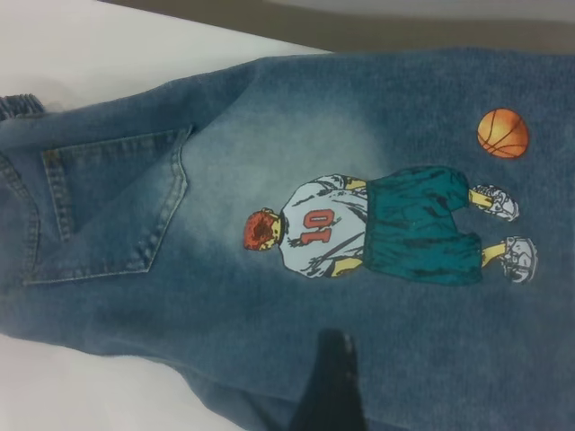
<question>At what distance from the camera does the orange basketball at 503,132 appear (mm)? Tell me briefly.</question>
<answer>Depth: 284 mm.</answer>
<question>Is the gap between the camera and the patch pocket at 108,206 smaller than 700 mm?</question>
<answer>Yes</answer>
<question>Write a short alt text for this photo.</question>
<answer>Denim garment with basketball player design</answer>
<question>What's the depth of the surface at 285,234 in this frame (mm)? Tell me briefly.</question>
<answer>Somewhere near 309 mm.</answer>
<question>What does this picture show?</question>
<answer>A blue denim garment lies on a white surface, with a pocket on the left and a picture of a player in a white number 10 jersey and green shorts beside an orange basketball.</answer>
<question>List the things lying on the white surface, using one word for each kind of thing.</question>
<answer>Clothing</answer>
<question>Which is the more distant of the surface at 88,52 and the surface at 190,134? Tell me briefly.</question>
<answer>The more distant is the surface at 88,52.</answer>
